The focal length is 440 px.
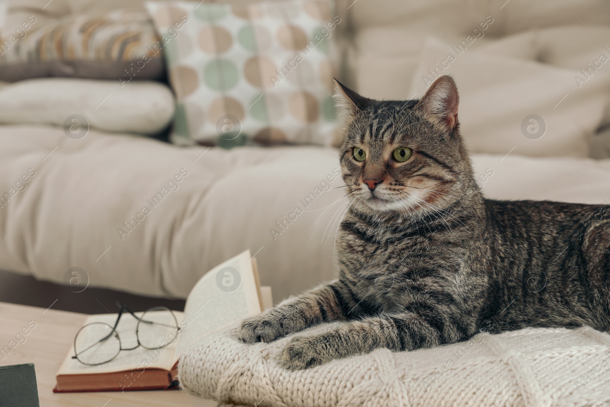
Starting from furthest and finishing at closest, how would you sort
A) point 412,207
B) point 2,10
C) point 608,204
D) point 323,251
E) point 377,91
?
point 2,10, point 377,91, point 323,251, point 608,204, point 412,207

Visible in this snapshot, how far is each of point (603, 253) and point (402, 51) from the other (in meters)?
1.20

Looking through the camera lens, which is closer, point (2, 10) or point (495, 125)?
point (495, 125)

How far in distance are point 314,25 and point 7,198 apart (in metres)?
1.21

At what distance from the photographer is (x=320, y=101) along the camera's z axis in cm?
166

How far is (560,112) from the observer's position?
4.38ft

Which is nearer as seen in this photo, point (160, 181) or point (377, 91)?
point (160, 181)

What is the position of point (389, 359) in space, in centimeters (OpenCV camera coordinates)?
(11, 21, 58)

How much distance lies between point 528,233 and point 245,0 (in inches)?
60.5

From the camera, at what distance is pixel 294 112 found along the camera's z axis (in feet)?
5.38

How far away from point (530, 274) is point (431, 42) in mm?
974

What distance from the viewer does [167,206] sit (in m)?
1.25

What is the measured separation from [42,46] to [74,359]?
1366 millimetres

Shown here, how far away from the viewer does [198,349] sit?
2.15 ft

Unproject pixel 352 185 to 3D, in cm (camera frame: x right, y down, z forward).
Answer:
(8, -3, 77)

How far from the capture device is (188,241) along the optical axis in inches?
48.1

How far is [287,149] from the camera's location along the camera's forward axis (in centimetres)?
158

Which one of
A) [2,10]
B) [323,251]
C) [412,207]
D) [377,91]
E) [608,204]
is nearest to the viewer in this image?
[412,207]

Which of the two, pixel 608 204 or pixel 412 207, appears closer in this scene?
pixel 412 207

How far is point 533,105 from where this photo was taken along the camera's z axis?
1316 millimetres

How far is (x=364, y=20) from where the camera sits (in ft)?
5.92

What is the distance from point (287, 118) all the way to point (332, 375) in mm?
1207

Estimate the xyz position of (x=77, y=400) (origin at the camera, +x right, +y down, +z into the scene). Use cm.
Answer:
(-38, 33, 74)
